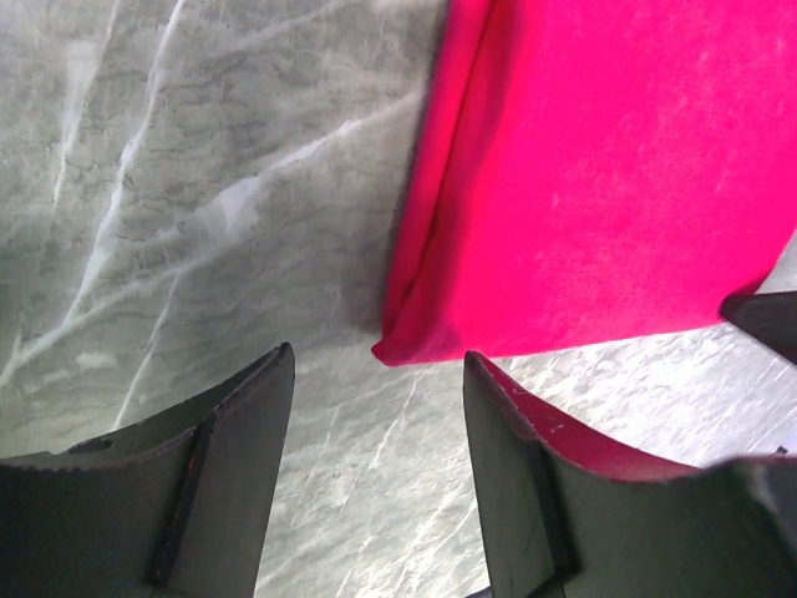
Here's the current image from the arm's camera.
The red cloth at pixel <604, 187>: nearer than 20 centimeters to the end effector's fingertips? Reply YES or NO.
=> YES.
